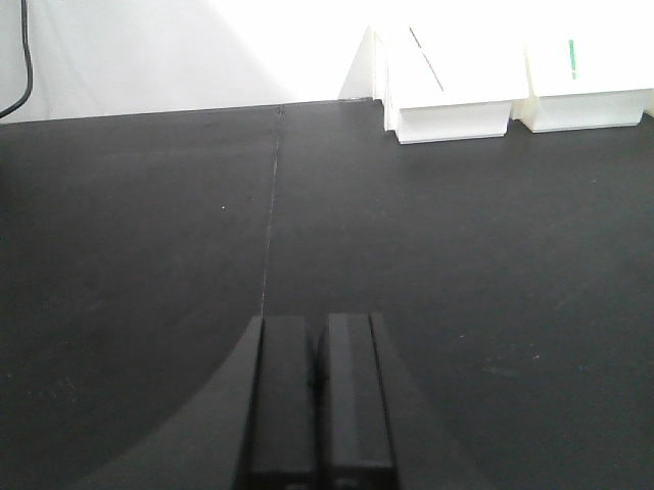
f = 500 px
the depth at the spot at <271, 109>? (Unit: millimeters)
774
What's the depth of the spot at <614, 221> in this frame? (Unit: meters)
0.442
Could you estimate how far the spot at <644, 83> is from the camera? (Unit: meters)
0.566
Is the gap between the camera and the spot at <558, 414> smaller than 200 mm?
no
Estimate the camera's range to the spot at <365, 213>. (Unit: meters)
0.482
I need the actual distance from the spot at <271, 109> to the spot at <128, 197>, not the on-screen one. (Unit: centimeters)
30.2
